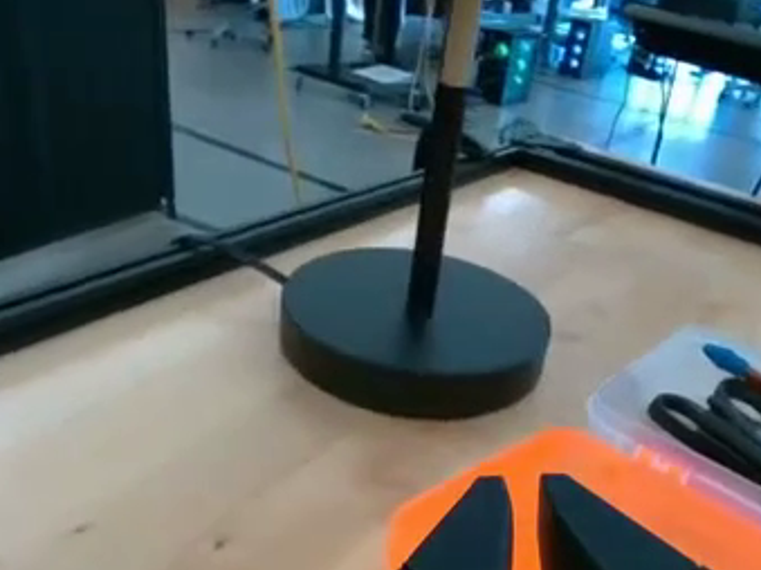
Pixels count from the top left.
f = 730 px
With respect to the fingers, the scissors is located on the right.
